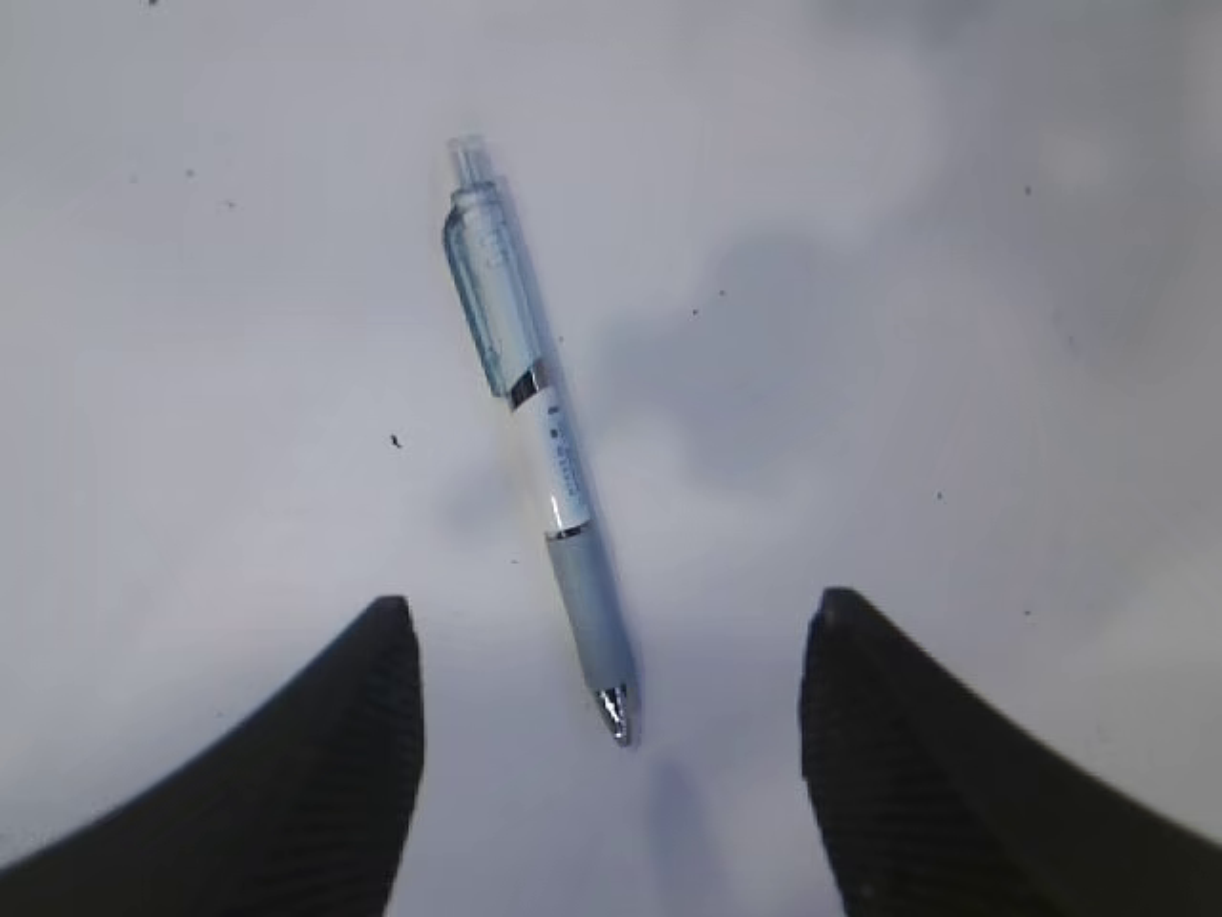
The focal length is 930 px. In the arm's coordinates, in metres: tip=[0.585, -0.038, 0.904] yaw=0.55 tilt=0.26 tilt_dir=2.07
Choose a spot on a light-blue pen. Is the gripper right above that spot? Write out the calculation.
Light-blue pen: at (535, 413)
Spot straight below the gripper: (592, 449)
Error right in the image ~ -0.013 m
Error up in the image ~ 0.011 m
Image right, in the arm's axes = (cos(yaw), sin(yaw)) = (cos(0.55), sin(0.55)) = (0.853, 0.523)
Image up, in the arm's axes = (-sin(yaw), cos(yaw)) = (-0.523, 0.853)
Move = error right * image right + error up * image up = -0.013 * (0.853, 0.523) + 0.011 * (-0.523, 0.853) = (-0.017, 0.003) m
Goal = tip + move = (0.585, -0.038) + (-0.017, 0.003) = (0.568, -0.035) m
Length of the move = sqrt((-0.017)**2 + 0.003**2) = 0.017 m
Lined up (within 0.02 m)? 0.017 < 0.02, so yes
